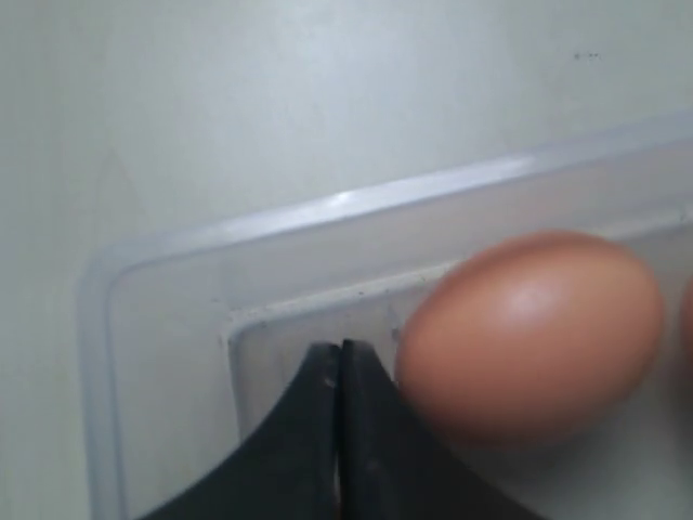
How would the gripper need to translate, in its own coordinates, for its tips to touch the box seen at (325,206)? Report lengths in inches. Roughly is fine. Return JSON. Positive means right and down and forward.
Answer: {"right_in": 0, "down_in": -1, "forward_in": 2}
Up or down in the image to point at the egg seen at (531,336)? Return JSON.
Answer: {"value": "up"}
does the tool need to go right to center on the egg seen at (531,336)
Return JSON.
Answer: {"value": true}
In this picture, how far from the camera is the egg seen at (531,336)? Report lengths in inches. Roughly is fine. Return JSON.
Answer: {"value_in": 4}
